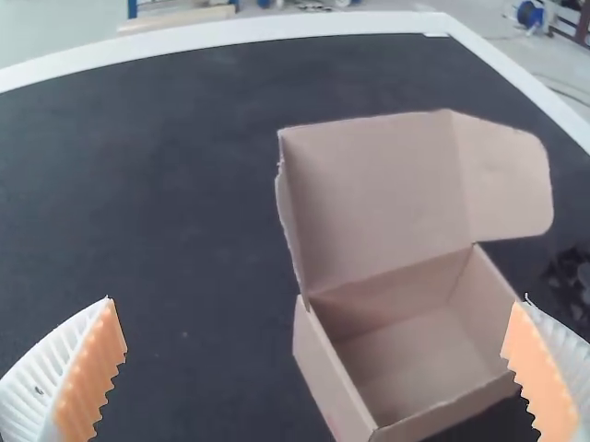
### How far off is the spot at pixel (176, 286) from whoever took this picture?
487 millimeters

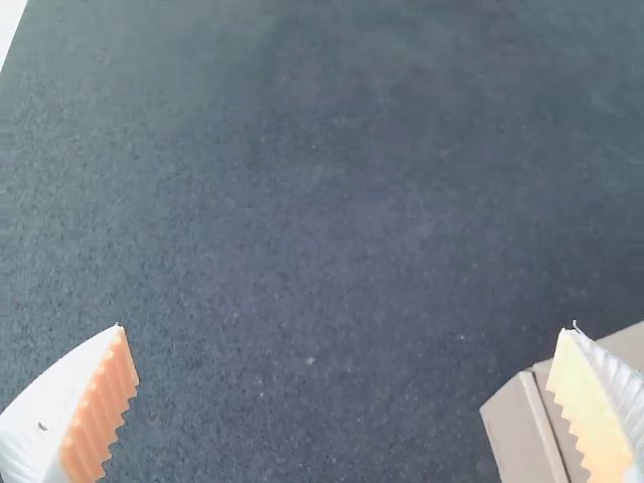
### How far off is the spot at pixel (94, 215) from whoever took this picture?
374 millimeters

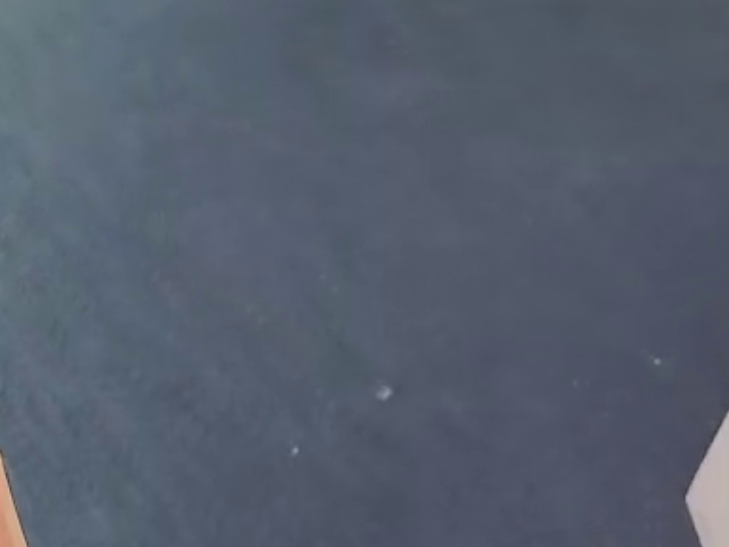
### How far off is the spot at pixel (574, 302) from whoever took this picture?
365 millimeters

